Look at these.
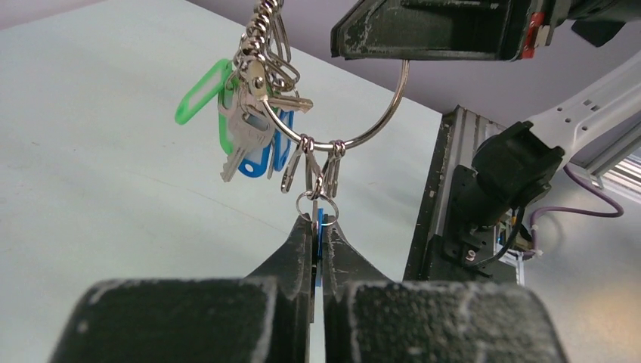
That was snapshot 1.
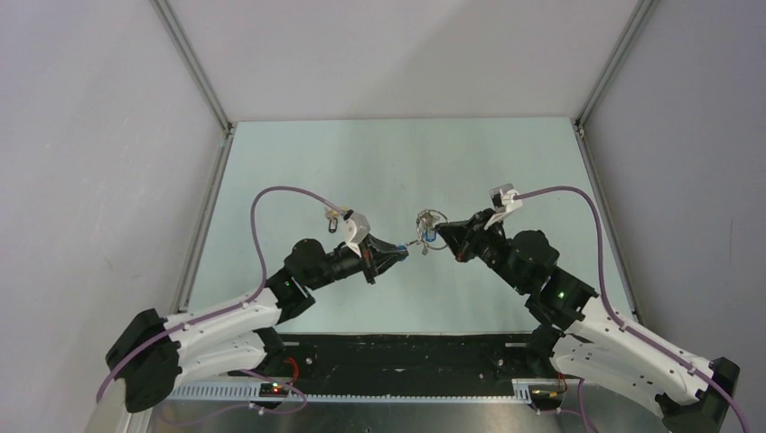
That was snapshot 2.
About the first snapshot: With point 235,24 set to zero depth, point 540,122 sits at -325 millimetres.
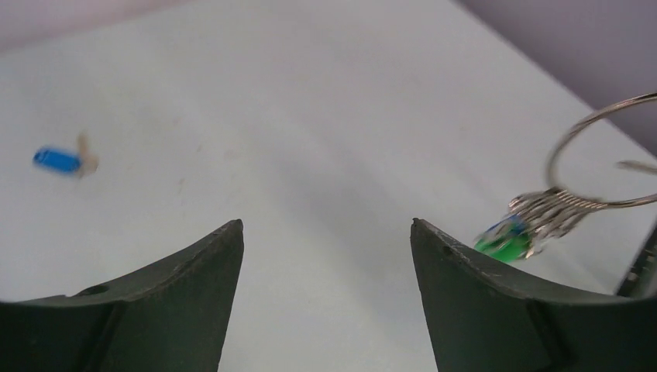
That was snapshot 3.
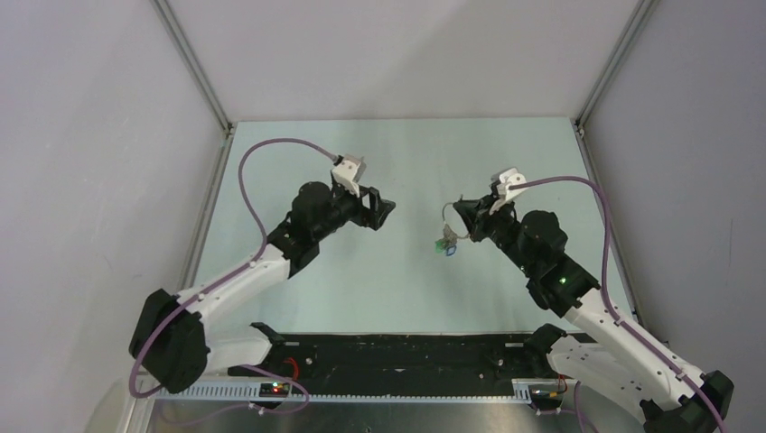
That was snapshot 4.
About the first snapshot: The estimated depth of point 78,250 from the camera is 318 millimetres.
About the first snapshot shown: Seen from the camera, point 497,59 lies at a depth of 159 millimetres.
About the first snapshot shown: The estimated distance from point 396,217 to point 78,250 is 371 millimetres.
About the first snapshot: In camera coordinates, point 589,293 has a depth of 447 millimetres.
